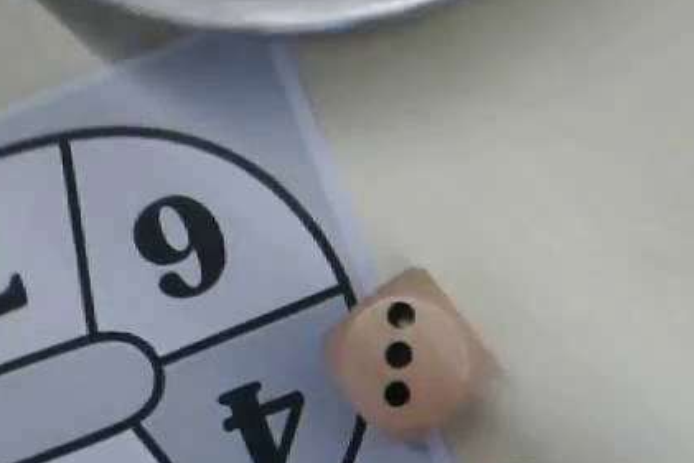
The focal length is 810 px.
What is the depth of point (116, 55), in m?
0.19
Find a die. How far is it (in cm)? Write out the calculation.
Location: (411, 363)
Opposite edges: (361, 302), (454, 418)
Apparent size = sqrt((454 - 361)^2 + (418 - 302)^2) = 149 px
Real size: about 3.0 cm
Distance from the camera = focal length * real size / apparent size = 810 * 3.0 / 149 = 16.3 cm
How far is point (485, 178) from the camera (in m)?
0.19
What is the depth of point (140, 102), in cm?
19.0
